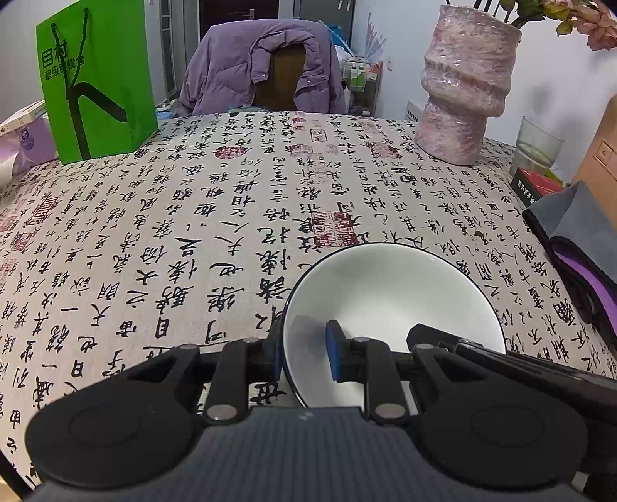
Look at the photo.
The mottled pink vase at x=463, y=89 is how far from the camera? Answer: 29.3 cm
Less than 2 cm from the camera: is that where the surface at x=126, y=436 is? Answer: No
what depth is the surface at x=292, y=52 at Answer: 80.3 cm
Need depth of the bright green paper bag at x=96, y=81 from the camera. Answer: 27.1 cm
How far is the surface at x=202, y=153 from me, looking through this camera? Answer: 35.1 cm
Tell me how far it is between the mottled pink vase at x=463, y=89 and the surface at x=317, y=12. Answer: 261.3 cm
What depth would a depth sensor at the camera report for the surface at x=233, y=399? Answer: 6.4 cm
